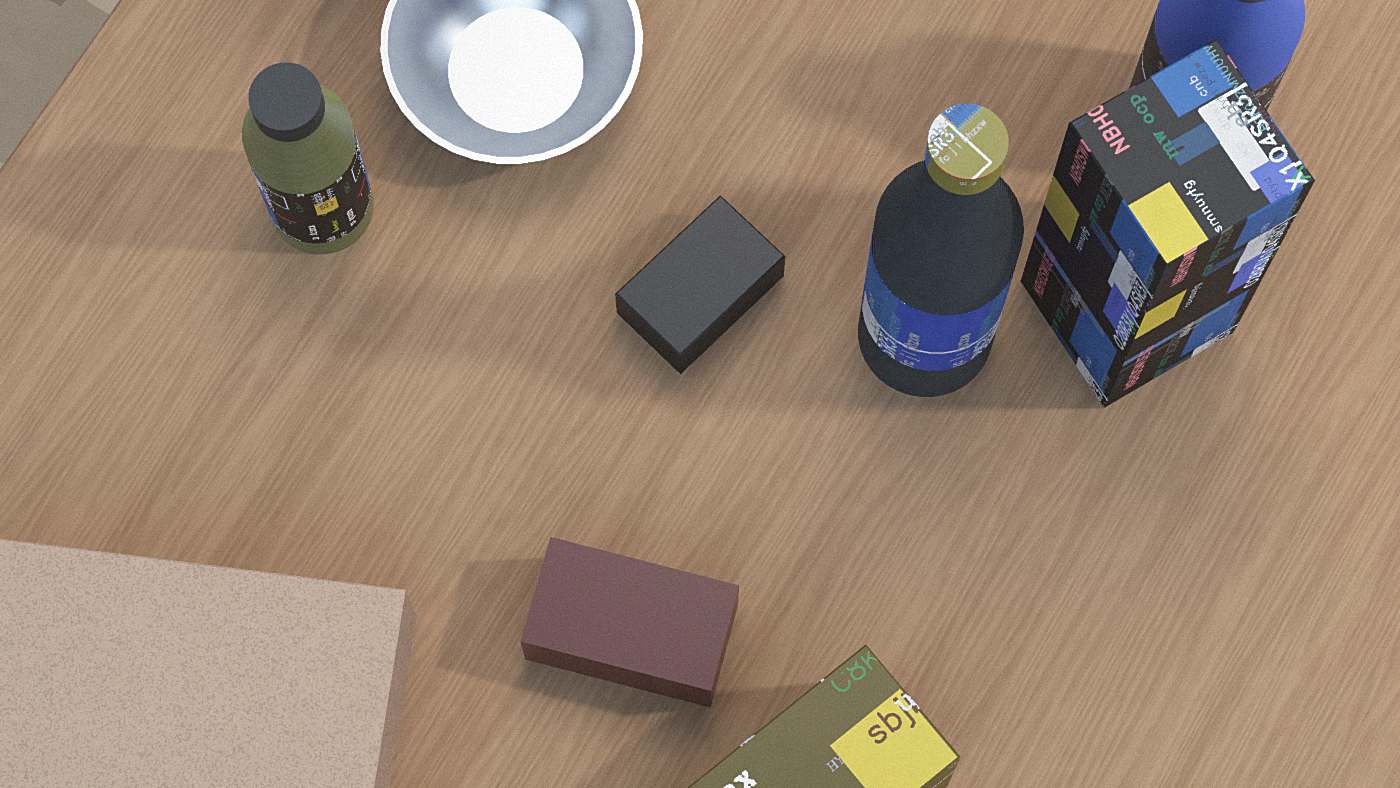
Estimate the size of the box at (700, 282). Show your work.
Physical size ~ 6.8 cm
Edge pixels: (643, 338), (756, 230)
Size in the image = sqrt((756 - 643)**2 + (338 - 230)**2) = 156 px
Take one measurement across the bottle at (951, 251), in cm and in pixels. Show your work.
Physical size ~ 5.8 cm
Edge pixels: (872, 237), (1016, 263)
Size in the image = sqrt((1016 - 872)**2 + (263 - 237)**2) = 146 px
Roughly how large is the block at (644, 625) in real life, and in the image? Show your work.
Physical size ~ 8.4 cm
Edge pixels: (533, 596), (726, 647)
Size in the image = sqrt((726 - 533)**2 + (647 - 596)**2) = 200 px
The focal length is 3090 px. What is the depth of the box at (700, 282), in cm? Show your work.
Distance = focal length * physical size / size in the image = 3090 * 6.8 / 156 = 134.7 cm
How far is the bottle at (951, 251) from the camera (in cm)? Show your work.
Distance = focal length * physical size / size in the image = 3090 * 5.8 / 146 = 122.8 cm
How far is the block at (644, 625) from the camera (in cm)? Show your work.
Distance = focal length * physical size / size in the image = 3090 * 8.4 / 200 = 129.8 cm
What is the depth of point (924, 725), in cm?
124.7
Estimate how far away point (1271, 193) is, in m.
1.186
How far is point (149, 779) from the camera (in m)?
1.260
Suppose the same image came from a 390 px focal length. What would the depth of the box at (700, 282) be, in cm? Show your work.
Distance = focal length * physical size / size in the image = 390 * 6.8 / 156 = 17.0 cm
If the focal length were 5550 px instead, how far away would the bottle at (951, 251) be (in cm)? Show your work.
Distance = focal length * physical size / size in the image = 5550 * 5.8 / 146 = 220.5 cm
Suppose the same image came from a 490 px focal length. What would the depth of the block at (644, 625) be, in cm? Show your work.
Distance = focal length * physical size / size in the image = 490 * 8.4 / 200 = 20.6 cm
